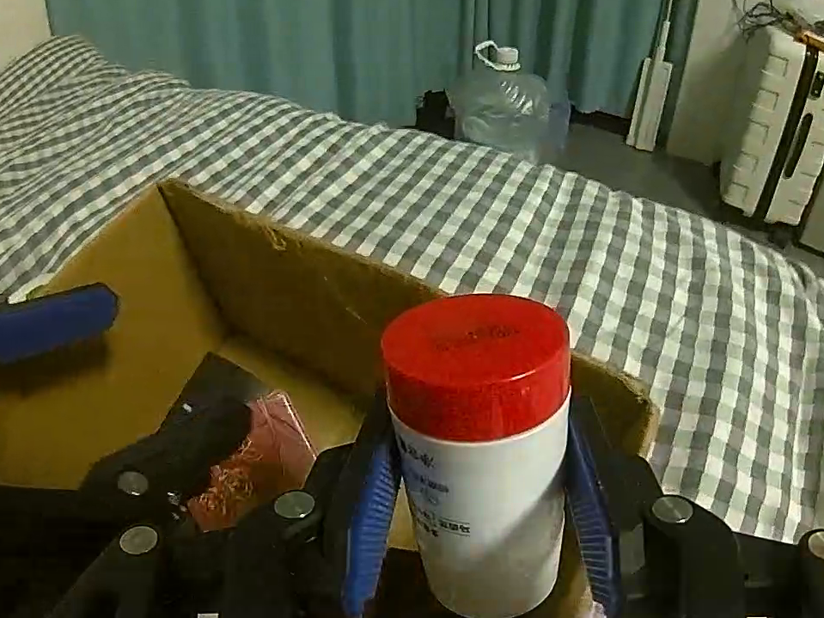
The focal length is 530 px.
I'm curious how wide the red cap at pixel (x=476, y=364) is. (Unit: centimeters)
Maybe 3.3 centimeters.
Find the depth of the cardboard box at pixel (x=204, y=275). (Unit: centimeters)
Approximately 23.7 centimeters.
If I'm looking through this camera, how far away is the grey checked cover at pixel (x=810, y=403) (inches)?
It's about 9.9 inches away.
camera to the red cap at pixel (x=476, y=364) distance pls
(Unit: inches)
I'd estimate 3.5 inches.
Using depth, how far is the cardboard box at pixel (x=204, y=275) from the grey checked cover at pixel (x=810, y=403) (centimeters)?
Looks like 33.0 centimeters.
